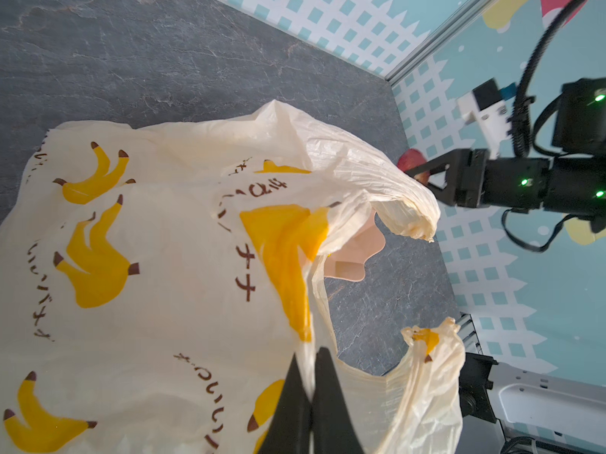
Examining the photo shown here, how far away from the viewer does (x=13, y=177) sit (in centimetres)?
26.4

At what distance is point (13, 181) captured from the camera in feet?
0.863

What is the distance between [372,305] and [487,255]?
0.393 metres

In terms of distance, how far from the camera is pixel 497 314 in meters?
0.654

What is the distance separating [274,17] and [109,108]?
43.3cm

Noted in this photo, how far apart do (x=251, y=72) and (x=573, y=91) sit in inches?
18.14

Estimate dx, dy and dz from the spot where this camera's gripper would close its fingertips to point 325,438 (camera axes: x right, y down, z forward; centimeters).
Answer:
(0.4, -0.2, -3.6)

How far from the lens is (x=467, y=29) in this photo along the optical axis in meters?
0.662

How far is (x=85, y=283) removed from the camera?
0.564 ft

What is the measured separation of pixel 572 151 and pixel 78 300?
0.420 m

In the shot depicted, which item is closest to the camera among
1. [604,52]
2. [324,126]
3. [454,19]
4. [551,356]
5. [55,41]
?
[324,126]

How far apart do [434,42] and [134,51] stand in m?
0.764

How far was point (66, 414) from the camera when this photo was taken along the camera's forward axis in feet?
0.524

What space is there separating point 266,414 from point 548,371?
2.511 feet

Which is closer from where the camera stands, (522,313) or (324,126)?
(324,126)

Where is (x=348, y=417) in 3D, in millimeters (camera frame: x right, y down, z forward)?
(12, 45, 66)

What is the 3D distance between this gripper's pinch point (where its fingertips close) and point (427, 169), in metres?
0.302

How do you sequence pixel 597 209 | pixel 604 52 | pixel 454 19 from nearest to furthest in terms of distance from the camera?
pixel 597 209, pixel 604 52, pixel 454 19

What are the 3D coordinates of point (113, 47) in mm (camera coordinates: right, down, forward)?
(-260, -231, 349)

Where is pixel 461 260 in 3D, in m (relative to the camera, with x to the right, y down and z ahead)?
(0.453, 0.088, 0.714)

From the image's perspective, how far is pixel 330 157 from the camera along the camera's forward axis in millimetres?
203

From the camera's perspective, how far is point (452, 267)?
0.735 metres

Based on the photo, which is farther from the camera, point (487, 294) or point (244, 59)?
point (487, 294)

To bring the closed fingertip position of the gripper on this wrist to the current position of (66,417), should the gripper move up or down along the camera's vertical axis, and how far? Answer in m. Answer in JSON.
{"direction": "down", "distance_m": 0.059}

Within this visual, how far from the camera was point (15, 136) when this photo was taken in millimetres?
272

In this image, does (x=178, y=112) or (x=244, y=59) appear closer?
(x=178, y=112)

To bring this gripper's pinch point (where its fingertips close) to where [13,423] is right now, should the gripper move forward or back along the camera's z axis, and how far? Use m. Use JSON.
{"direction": "forward", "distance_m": 0.062}
